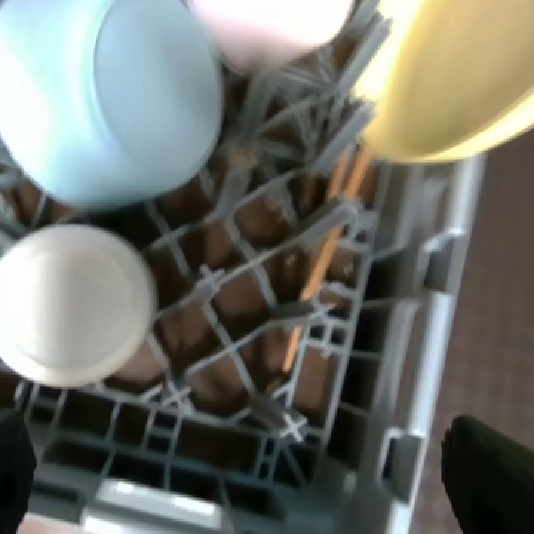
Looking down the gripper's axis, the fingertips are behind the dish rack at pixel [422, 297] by 135 mm.
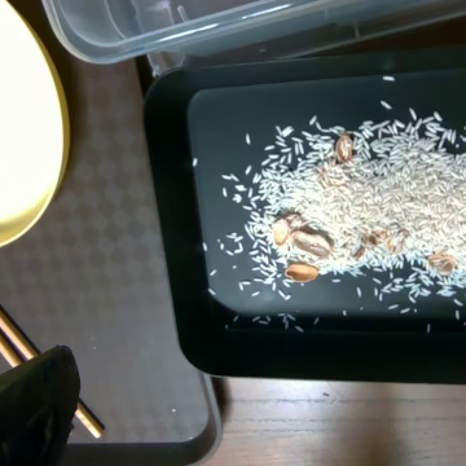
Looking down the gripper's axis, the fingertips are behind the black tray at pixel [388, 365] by 140 mm.
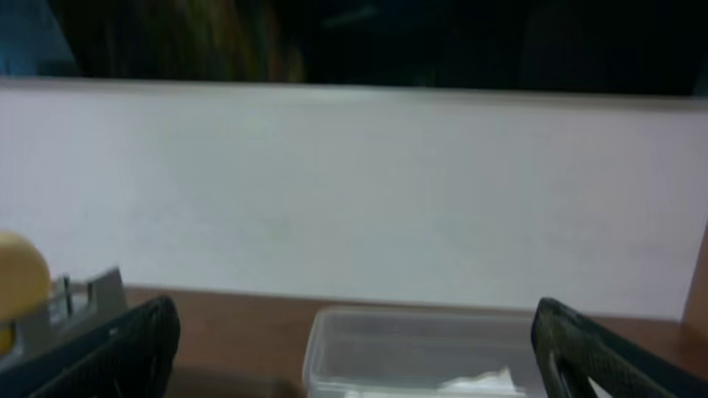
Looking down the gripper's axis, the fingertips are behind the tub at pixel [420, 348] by 231 mm.
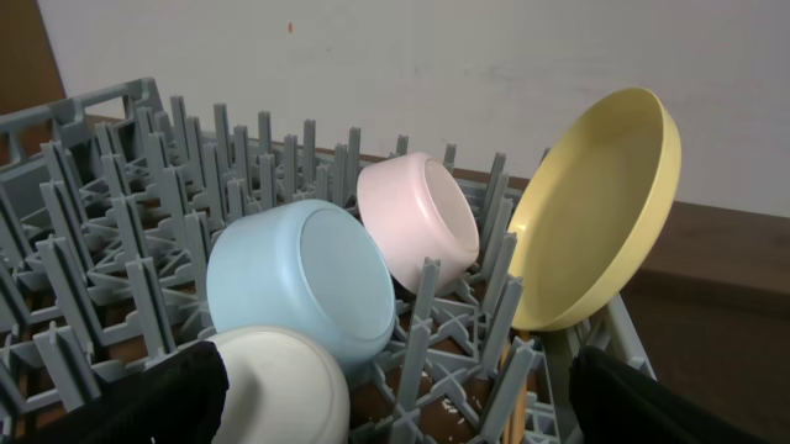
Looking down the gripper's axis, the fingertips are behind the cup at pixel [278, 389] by 16 mm.
